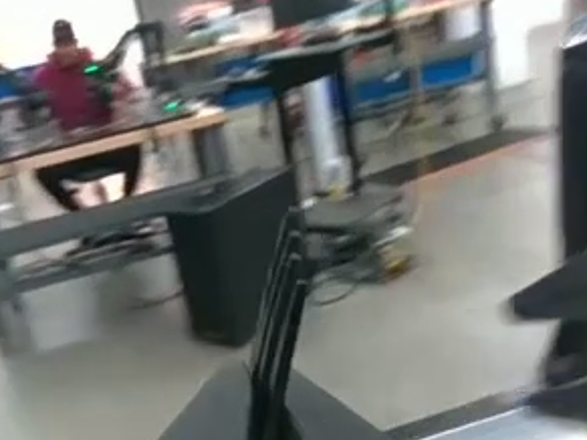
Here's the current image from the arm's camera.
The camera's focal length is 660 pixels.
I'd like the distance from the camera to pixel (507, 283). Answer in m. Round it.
2.9 meters, roughly.
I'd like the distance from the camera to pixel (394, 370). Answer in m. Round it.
2.3 meters, roughly.
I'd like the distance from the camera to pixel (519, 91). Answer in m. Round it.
6.0 meters, roughly.
